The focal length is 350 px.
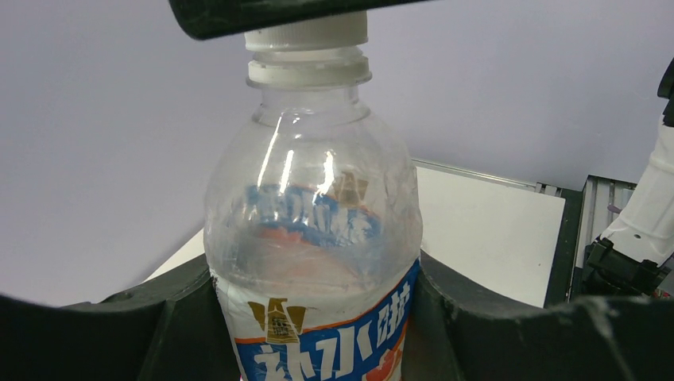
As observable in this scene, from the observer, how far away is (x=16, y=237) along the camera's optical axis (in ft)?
1.710

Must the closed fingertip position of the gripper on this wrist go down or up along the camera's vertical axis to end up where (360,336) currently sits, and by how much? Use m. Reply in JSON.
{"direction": "down", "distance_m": 0.020}

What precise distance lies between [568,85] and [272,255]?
0.763m

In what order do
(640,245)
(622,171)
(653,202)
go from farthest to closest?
1. (622,171)
2. (640,245)
3. (653,202)

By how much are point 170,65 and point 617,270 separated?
0.801 meters

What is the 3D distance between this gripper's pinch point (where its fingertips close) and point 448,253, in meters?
0.558

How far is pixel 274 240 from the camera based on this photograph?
0.080 m

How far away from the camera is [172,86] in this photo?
67.2cm

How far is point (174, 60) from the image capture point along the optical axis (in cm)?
66.0

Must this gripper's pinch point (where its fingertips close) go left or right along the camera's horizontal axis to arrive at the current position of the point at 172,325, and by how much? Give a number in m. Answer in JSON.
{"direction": "left", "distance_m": 0.027}

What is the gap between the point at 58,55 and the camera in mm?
507

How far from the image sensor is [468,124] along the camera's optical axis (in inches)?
31.76

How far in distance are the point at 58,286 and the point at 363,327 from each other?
2.324ft

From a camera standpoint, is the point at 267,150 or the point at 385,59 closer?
the point at 267,150

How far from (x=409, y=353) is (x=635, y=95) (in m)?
0.751

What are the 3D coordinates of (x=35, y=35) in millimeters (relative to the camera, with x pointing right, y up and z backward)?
(-424, 226, -481)

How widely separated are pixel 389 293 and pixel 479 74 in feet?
2.476

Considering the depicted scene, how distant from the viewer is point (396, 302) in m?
0.092

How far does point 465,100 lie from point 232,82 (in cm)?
53.4

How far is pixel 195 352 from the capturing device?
7.9 centimetres

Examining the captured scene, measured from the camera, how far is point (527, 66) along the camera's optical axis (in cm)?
66.6

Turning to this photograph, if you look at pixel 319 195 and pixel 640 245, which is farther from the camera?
pixel 640 245

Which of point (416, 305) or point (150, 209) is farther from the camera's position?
point (150, 209)

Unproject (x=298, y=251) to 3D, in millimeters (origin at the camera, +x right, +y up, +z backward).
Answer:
(-9, -13, -80)

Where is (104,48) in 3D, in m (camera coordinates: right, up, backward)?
(-0.377, 0.240, -0.556)

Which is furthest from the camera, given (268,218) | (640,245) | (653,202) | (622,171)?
(622,171)

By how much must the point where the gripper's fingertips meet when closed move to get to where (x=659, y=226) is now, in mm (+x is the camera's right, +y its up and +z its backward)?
(376, -20, -239)
